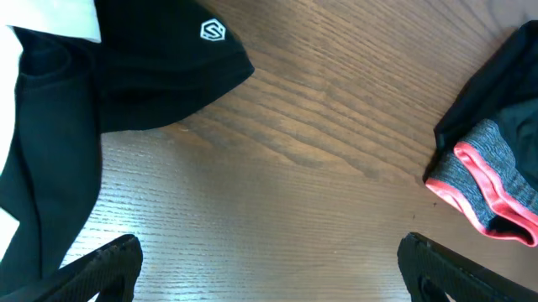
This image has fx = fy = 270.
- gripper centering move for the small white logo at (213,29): Left 4.0 cm, up 6.5 cm.
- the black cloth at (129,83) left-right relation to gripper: Left.
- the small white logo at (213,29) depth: 19.3 cm.
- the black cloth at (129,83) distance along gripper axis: 9.9 cm.
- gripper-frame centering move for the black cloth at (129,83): Left 8.7 cm, up 3.6 cm.
